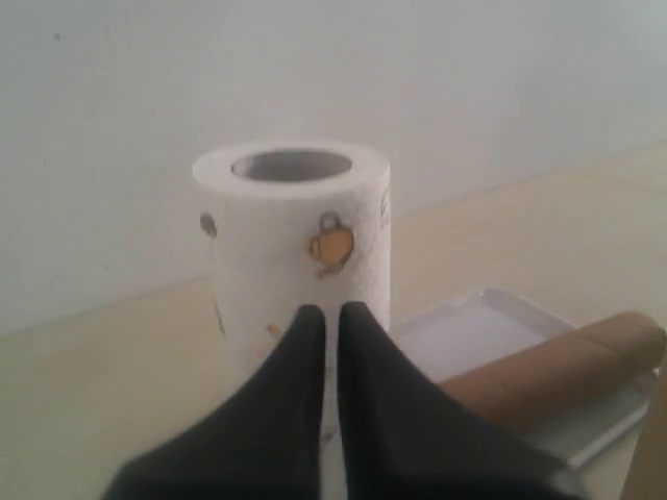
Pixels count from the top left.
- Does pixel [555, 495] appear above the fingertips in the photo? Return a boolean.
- false
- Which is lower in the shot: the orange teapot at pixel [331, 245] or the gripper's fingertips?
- the gripper's fingertips
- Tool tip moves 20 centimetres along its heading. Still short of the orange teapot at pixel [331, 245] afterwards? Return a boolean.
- false
